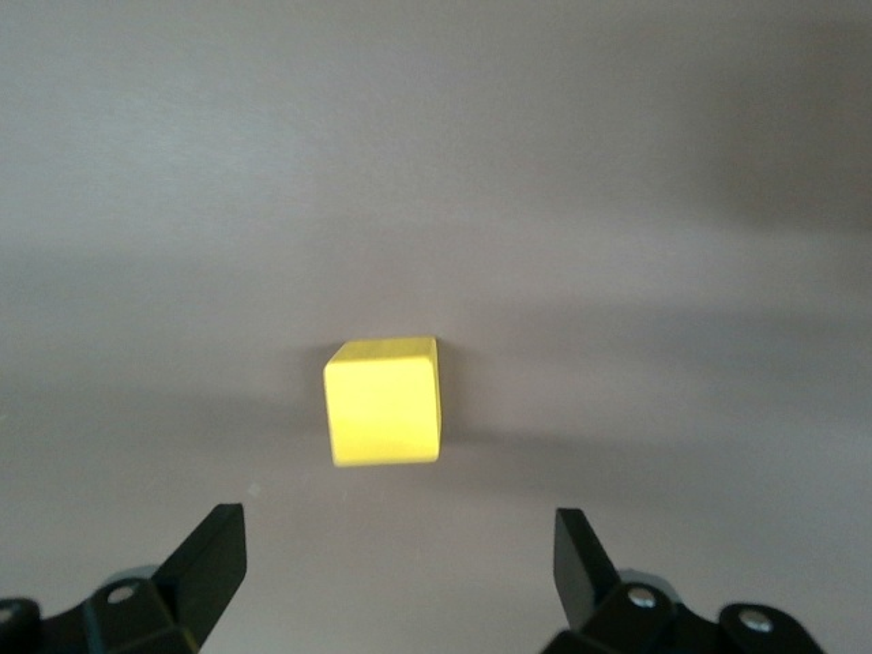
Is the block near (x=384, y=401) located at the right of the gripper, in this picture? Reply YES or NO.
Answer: NO.
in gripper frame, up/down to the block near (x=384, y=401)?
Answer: Up: 18 mm.
